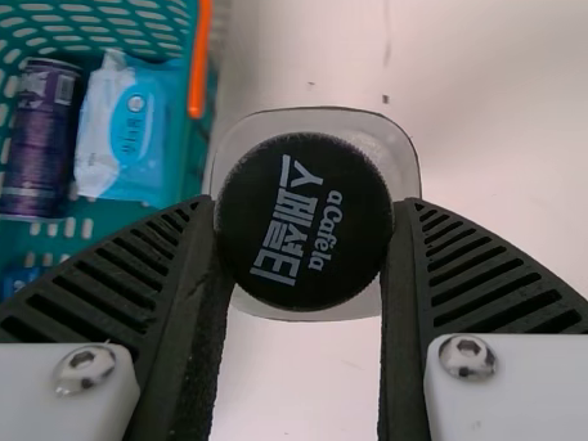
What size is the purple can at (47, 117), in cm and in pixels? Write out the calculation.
True size ≈ 15.0 cm
Edges: (30, 219), (57, 61)
Size in pixels = √((57 − 30)² + (219 − 61)²) = 160 px
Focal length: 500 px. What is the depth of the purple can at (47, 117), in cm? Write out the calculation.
Distance from the camera = focal length × true size ÷ size in pixels = 500 × 15.0 ÷ 160 = 46.9 cm
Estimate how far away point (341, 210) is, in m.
0.11
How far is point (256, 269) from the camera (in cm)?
10.9
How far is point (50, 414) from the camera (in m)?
0.06
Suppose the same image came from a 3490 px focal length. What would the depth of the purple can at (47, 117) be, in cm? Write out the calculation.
Distance from the camera = focal length × true size ÷ size in pixels = 3490 × 15.0 ÷ 160 = 327.2 cm
